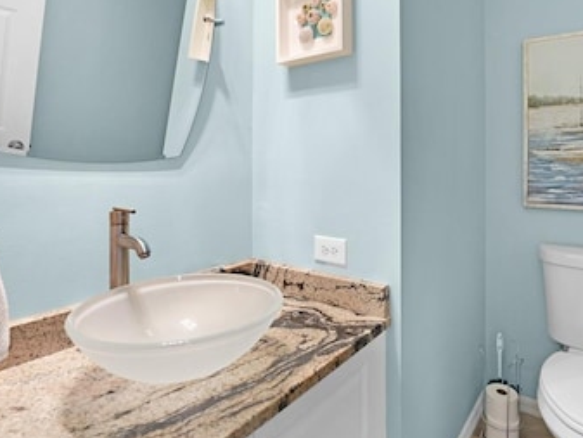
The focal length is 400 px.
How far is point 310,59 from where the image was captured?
122 centimetres

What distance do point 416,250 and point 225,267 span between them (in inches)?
24.7

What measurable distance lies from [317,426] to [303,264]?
50cm

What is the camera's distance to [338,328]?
1.11 metres

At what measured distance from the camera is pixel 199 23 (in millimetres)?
1243

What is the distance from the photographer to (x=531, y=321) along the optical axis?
1.89 metres

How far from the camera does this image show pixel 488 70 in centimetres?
187

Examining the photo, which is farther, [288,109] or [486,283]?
[486,283]

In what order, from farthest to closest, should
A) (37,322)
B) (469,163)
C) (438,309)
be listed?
1. (469,163)
2. (438,309)
3. (37,322)

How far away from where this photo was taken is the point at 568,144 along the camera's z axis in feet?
5.50

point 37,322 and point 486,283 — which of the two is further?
point 486,283

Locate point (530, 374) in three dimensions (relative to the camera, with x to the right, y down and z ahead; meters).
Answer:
(1.17, 0.74, 1.94)

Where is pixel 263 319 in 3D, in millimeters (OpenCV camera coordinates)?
(-44, 183, 812)

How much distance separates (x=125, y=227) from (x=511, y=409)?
170 cm

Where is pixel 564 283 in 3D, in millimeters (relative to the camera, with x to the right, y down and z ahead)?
(1170, 264, 1634)

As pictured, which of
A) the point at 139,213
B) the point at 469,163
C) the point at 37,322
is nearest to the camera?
the point at 37,322

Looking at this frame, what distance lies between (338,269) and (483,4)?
1.58m

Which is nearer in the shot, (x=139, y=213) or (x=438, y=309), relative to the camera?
(x=139, y=213)

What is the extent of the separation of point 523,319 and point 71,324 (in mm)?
1907

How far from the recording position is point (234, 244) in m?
1.44

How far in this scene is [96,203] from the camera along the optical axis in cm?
110

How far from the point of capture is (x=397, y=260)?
1150mm

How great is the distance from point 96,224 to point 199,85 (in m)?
0.51
